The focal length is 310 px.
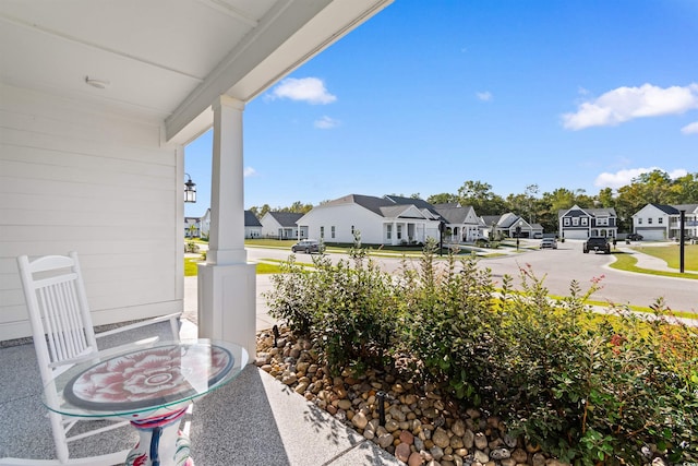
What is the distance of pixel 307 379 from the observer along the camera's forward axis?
2.32 metres

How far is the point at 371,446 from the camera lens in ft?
5.36

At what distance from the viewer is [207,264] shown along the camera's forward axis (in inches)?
102

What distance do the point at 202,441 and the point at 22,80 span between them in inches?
148

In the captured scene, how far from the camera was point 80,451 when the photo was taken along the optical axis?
5.46 feet

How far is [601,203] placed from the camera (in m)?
3.62

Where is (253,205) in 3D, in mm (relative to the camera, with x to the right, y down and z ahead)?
(-7966, -2276, 26156)

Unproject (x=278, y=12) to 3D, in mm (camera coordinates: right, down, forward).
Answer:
(-437, -1368, 1945)

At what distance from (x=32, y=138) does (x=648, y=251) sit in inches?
252

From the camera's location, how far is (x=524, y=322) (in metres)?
1.61

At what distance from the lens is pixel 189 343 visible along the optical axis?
5.65 feet

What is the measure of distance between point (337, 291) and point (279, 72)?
168 centimetres

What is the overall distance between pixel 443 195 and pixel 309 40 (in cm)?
476

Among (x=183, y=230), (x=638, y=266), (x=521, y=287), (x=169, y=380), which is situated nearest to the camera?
(x=169, y=380)

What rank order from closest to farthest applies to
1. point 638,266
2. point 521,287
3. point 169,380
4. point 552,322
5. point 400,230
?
point 169,380, point 552,322, point 521,287, point 638,266, point 400,230

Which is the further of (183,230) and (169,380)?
(183,230)

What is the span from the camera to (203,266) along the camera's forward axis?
261 centimetres

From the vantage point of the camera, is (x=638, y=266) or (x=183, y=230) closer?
(x=638, y=266)

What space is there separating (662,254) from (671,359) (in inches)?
74.5

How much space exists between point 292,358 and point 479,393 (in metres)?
1.58

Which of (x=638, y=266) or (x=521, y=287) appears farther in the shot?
(x=638, y=266)

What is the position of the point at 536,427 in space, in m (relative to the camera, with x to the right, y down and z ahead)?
(0.85, 0.88, 1.43)

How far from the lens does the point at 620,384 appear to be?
4.33 ft
